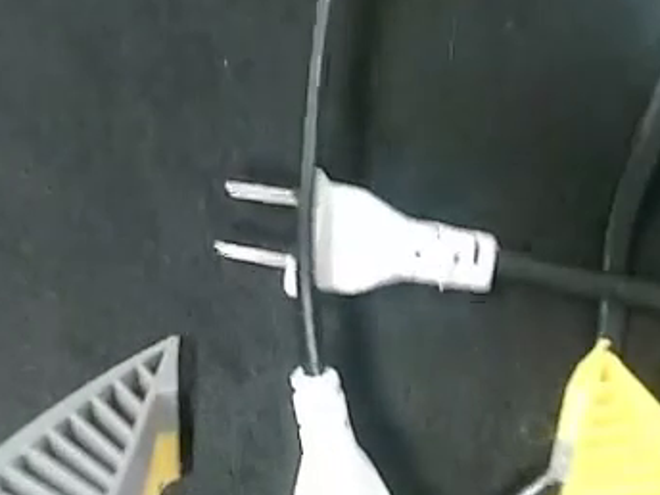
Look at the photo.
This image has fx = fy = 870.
Quick sanity check: the surface at 609,8 more than 35 centimeters out from the camera? (Y/N)
=> N.
Between the surface at 586,451 and the surface at 196,292, how far is it, in centimeters?
=> 9.4
Distance of the surface at 208,137 relative to the surface at 177,227, in centimeters?
=> 2.0
distance from camera to the surface at 196,292, in centimeters?
=> 17.9
dist the surface at 609,8 to the surface at 649,210, in centimeters?
=> 3.8
How much distance separates the camera from the surface at 177,227, in centimeters?
=> 17.8
Please report the distance between the lens and the surface at 586,451. In centimeters, please.
=> 10.5
Checking: how far is the surface at 649,210 from my camera right now, in centimeters?
=> 17.1
